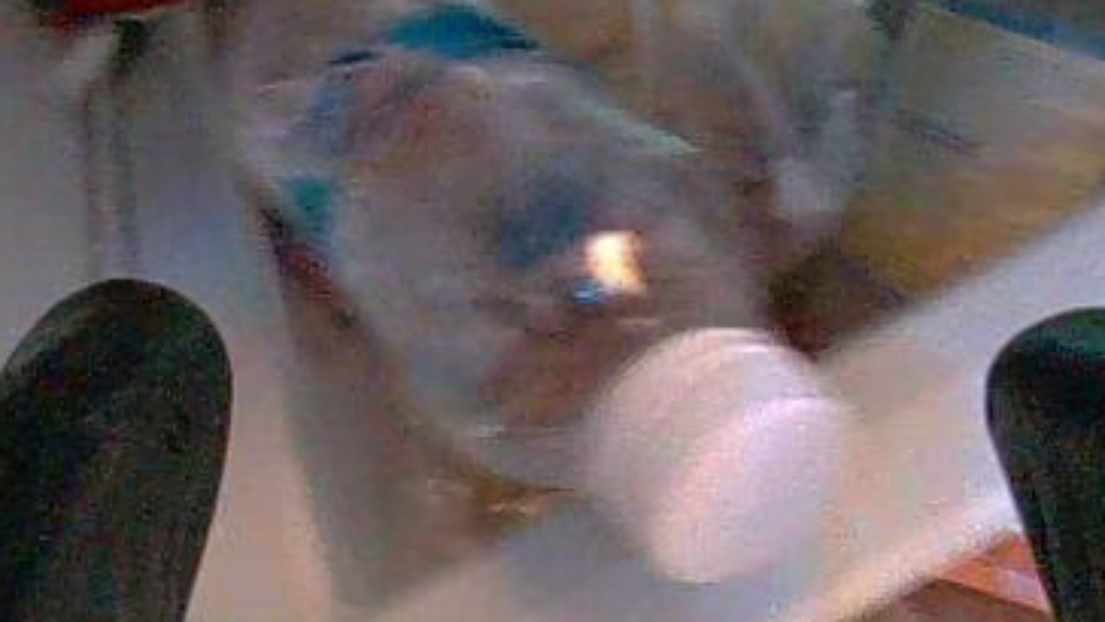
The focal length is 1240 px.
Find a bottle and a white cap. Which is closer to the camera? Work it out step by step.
Bottle: pixel (1060, 59), depth: about 27.8 cm
White cap: pixel (717, 441), depth: about 14.3 cm
Compare the depths: 14.3 < 27.8
Closer: white cap
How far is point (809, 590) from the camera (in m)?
0.152
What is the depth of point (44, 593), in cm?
6.5
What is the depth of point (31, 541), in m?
0.067
